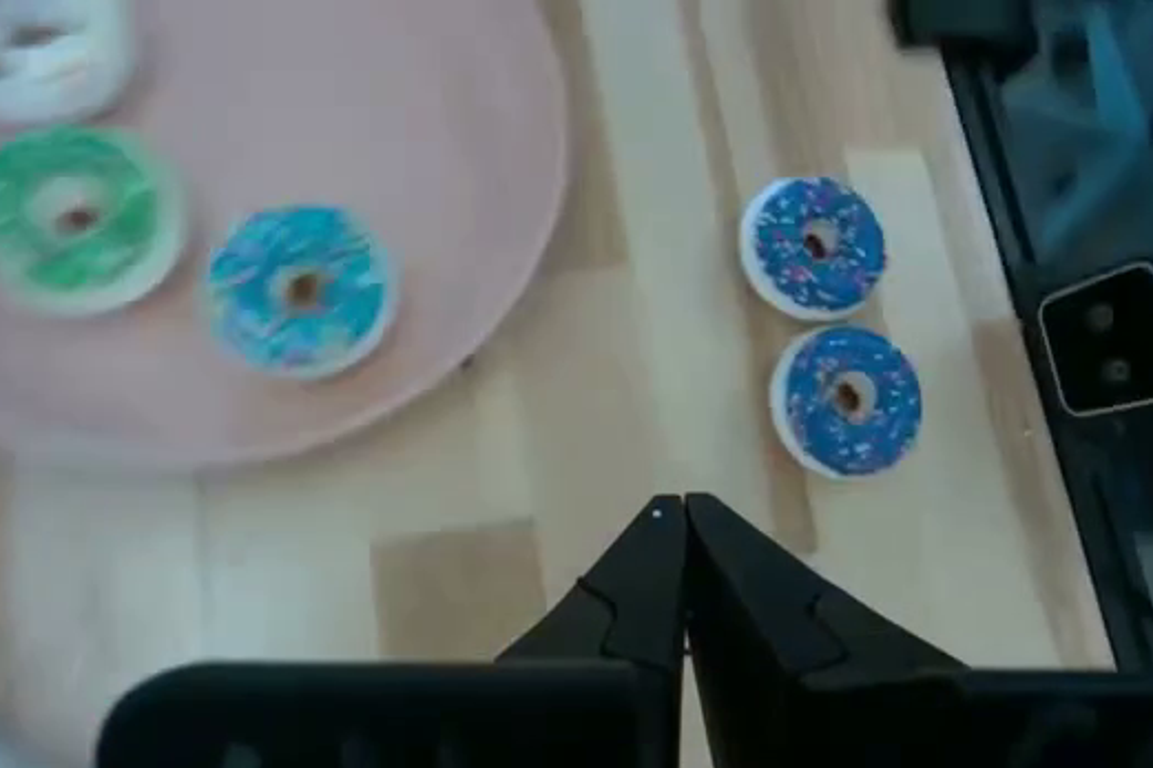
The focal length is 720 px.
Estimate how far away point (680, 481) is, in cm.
22.3
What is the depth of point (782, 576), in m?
0.076
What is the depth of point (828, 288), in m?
0.232
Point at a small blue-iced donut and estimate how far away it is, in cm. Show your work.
Position in the image: (846, 395)
Endpoints: (846, 326), (846, 476)
Apparent span = 476 − 326 = 150 px
Actual span ≈ 4.8 cm
Distance from the camera = focal length × actual span / apparent span = 720 × 4.8 / 150 = 23.0 cm
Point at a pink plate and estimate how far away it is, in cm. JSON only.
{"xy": [375, 107], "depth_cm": 21.9}
